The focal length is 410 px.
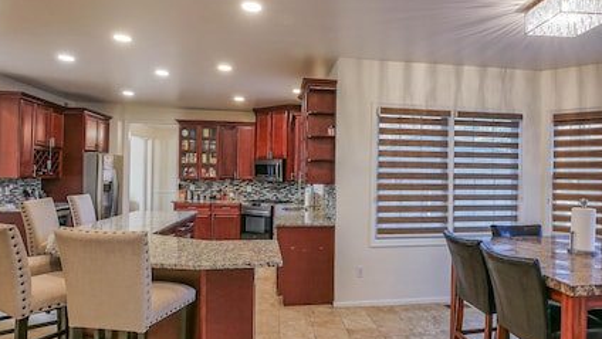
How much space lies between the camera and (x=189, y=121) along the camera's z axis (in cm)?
725

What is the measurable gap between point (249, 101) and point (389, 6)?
4.10 m

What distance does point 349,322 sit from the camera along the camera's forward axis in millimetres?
3623

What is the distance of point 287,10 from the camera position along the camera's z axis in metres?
3.00

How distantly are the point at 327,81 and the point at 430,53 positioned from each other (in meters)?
1.04

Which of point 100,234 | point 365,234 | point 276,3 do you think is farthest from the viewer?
point 365,234

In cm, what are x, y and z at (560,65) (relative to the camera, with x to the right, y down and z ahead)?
(266, -106, 403)

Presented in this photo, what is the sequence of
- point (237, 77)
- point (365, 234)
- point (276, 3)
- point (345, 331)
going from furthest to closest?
point (237, 77) → point (365, 234) → point (345, 331) → point (276, 3)

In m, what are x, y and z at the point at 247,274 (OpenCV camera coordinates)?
(-0.29, 0.59, 2.34)

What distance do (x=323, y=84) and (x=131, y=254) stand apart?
2.75m

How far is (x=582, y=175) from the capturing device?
4020mm

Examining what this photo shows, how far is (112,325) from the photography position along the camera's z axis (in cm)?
201

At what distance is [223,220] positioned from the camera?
6.76m

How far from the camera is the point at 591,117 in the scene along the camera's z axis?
3.93 meters

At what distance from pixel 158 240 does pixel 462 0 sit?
8.30 ft

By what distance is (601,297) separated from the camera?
1.82 meters

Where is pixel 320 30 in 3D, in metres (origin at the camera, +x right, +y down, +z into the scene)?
(0.17, -1.12, 3.36)

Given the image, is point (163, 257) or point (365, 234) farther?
point (365, 234)

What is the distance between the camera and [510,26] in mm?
3077

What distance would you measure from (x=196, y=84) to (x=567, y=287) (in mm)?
4842

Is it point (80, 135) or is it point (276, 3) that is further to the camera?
point (80, 135)

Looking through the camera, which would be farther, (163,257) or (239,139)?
(239,139)

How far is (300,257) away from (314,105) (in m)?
1.53
